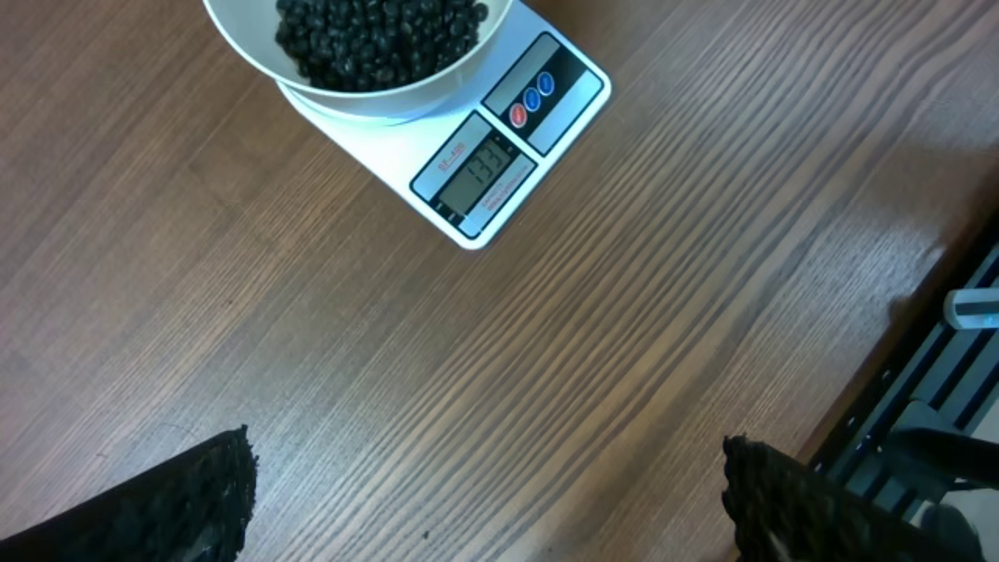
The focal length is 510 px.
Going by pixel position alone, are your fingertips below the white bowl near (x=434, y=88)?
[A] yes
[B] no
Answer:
[A] yes
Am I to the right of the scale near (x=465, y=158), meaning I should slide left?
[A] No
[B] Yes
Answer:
[B] Yes
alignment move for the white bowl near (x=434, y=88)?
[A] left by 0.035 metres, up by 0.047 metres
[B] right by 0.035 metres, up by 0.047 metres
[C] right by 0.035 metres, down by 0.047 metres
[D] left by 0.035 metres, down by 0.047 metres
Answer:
[A] left by 0.035 metres, up by 0.047 metres
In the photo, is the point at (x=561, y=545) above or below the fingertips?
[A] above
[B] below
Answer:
[B] below
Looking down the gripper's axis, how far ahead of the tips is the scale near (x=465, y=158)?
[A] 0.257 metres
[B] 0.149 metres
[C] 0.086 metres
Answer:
[A] 0.257 metres
